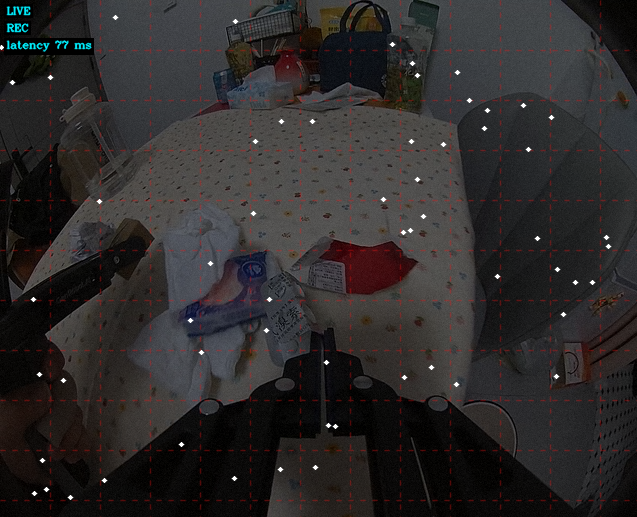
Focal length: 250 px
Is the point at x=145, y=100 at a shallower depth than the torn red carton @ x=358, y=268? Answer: No.
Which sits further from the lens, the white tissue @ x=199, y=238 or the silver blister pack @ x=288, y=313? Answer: The white tissue.
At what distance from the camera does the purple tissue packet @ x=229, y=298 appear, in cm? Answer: 14.1 cm.
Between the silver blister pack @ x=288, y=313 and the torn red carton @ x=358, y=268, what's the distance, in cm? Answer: 8.3 cm.
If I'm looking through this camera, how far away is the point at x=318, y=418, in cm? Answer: 6.6 cm.
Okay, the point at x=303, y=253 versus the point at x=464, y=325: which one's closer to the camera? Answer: The point at x=464, y=325.
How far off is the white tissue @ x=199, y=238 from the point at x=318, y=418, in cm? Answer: 15.1 cm.
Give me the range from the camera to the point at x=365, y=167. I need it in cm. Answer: 27.5 cm.
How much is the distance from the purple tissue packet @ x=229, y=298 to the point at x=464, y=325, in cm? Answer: 16.4 cm.
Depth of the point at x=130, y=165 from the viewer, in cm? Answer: 32.9 cm.
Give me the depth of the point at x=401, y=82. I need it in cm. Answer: 36.9 cm.
